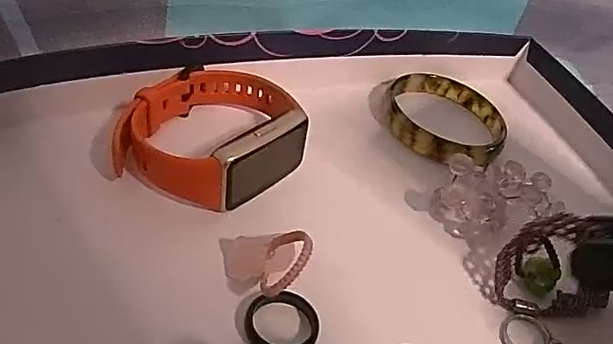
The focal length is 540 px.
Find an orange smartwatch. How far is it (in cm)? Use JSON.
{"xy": [248, 164], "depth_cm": 17.4}
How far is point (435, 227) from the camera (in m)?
0.202
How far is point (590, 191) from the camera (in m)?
0.249
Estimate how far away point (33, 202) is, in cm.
16.3
